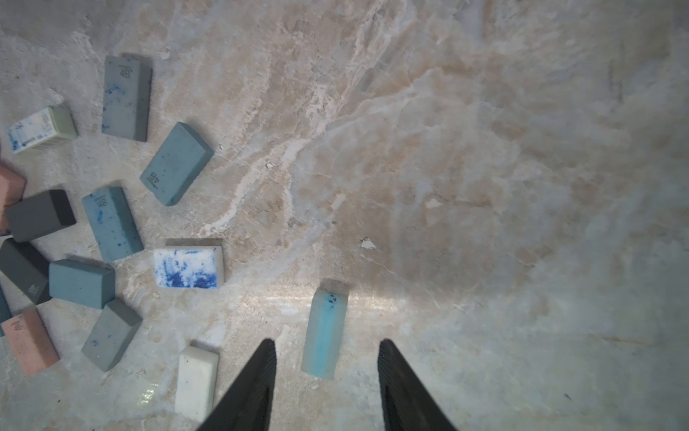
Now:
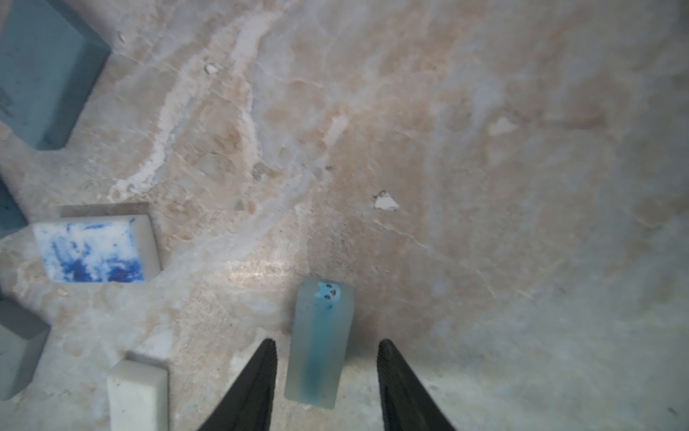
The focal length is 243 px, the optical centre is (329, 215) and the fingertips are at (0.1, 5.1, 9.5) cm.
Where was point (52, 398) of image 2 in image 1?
[131, 375]
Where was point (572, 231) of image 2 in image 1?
[481, 266]
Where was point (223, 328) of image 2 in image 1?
[260, 324]
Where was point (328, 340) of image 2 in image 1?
[330, 331]
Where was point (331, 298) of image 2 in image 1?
[333, 303]
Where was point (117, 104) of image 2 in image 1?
[212, 181]
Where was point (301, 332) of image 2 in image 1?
[313, 324]
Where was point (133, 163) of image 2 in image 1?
[217, 214]
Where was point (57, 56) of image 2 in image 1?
[189, 158]
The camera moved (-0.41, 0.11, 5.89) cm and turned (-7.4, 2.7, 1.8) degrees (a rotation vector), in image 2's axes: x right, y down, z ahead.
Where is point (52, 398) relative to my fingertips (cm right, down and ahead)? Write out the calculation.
In image 1: (131, 375)
Lens distortion: small
With the camera's turn undone = (131, 375) rotated by (7.4, -2.7, -1.8) degrees = (132, 344)
Shift in x = 132 - 52 = 80 px
Pixels from centre = 132 - 329 = -197 px
Depth = (focal length × move right - pixels from centre × move ahead) / shift = (243 × (-0.41) - (-197) × 5.89) / 80 = (-99.63 - (-1160.33)) / 80 = 1060.7 / 80 = 13.3 cm
Right of the camera ≈ -15.2 cm
Down from the camera ≈ 9.4 cm
From the fingertips = (right, down, depth) - fingertips = (-15.2, 9.4, 13.3) - (0.1, 5.1, 9.5) = (-15.3, 4.3, 3.8) cm
Between the fingers? no
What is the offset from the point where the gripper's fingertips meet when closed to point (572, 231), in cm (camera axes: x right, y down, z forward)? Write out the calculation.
In image 1: (481, 266)
Lens distortion: small
With the camera's turn undone = (481, 266) rotated by (7.4, -2.7, -1.8) degrees = (464, 229)
Shift in x = 464 - 572 = -108 px
Pixels from centre = 464 - 329 = 135 px
Depth = (focal length × move right - pixels from centre × move ahead) / shift = (243 × (-0.41) - 135 × 5.89) / (-108) = (-99.63 - 795.15) / (-108) = -894.78 / (-108) = 8.3 cm
Right of the camera = (x - centre x) × depth / focal length = (572 - 329) × 8.3 / 243 = 8.3 cm
Down from the camera = (y - centre y) × depth / focal length = (231 - 215) × 8.3 / 243 = 0.5 cm
From the fingertips = (right, down, depth) - fingertips = (8.3, 0.5, 8.3) - (0.1, 5.1, 9.5) = (8.2, -4.6, -1.2) cm
Between the fingers? no
